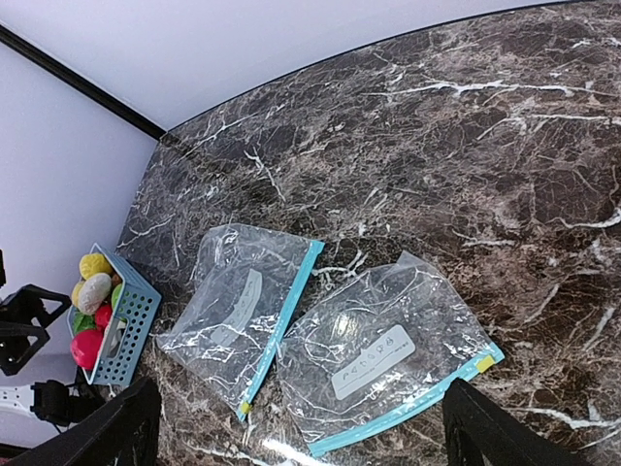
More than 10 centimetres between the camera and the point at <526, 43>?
yes
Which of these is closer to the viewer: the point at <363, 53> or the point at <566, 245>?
the point at <566, 245>
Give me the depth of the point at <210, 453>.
35 centimetres
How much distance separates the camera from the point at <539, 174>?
25 centimetres
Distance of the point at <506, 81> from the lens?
30 centimetres
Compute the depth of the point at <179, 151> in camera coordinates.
75 centimetres
